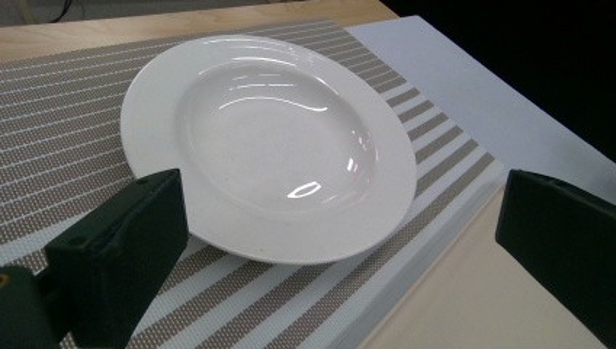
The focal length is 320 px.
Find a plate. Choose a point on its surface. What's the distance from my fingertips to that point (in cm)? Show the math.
Where the fingertips would meet: pixel (336, 180), depth ≈ 11.2 cm
Plate: pixel (249, 112), depth ≈ 26.8 cm
Ahead = object depth − fingertip depth = 26.8 − 11.2 = 15.6 cm
Right of the fingertips ≈ -6.0 cm
Down from the fingertips ≈ -5.5 cm
Total distance = √(ahead² + right² + down²) = √(15.6² + (-6.0)² + (-5.5)²) = 17.6 cm
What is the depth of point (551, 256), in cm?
7.7
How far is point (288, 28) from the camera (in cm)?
38.9
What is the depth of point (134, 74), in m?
0.26
